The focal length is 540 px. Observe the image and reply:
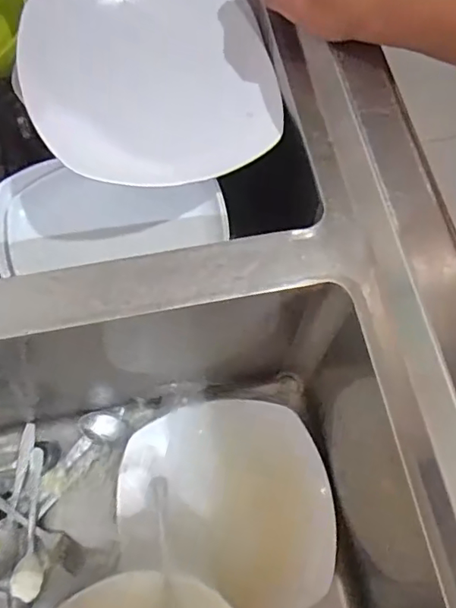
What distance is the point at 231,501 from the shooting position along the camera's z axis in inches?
23.99

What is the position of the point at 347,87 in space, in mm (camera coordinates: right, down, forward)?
(101, -184, 452)

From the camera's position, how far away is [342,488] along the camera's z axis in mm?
611

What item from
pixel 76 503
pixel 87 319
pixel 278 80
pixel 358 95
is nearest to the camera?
pixel 87 319

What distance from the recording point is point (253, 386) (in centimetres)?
66.7

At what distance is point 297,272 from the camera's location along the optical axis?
41.4 cm

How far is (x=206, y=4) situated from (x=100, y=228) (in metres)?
0.252

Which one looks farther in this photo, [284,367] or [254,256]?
[284,367]

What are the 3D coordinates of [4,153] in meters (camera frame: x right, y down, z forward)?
(-0.280, -0.188, 0.666)

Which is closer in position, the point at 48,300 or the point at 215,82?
the point at 48,300

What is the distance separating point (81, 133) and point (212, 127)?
0.403 feet

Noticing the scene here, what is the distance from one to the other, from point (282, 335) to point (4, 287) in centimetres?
35.7

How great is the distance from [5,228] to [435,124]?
1425 mm

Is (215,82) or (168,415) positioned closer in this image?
(215,82)

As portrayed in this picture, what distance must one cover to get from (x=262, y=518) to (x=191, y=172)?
384 mm

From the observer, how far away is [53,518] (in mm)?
631

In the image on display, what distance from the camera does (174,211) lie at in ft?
1.776

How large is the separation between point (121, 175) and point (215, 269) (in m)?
0.123

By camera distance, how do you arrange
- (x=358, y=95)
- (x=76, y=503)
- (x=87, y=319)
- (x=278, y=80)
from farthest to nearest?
(x=76, y=503) > (x=278, y=80) > (x=358, y=95) > (x=87, y=319)

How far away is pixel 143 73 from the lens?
1.644 feet

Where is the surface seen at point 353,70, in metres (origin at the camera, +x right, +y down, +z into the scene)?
(0.109, -0.202, 0.459)

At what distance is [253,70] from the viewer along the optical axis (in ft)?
1.767

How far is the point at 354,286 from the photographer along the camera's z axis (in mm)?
407
